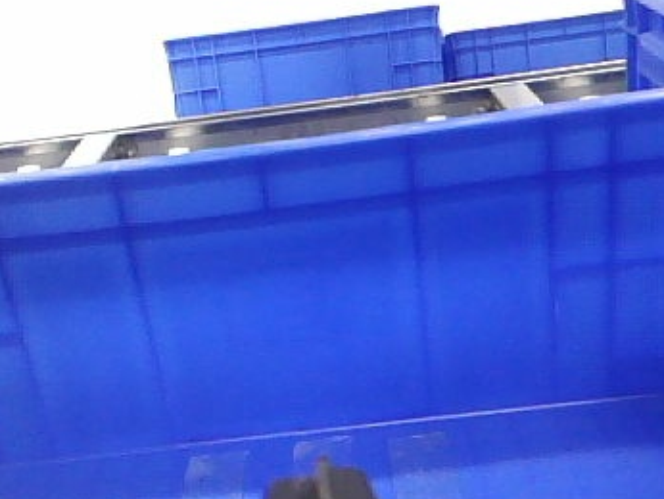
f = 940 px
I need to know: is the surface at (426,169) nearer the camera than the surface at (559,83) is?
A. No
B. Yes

B

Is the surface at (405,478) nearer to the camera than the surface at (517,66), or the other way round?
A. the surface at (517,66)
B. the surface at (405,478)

B

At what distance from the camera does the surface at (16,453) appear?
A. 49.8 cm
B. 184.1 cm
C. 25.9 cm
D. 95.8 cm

A

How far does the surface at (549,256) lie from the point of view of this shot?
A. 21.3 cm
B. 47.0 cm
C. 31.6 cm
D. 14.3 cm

B

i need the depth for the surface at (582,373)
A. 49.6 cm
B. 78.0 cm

A

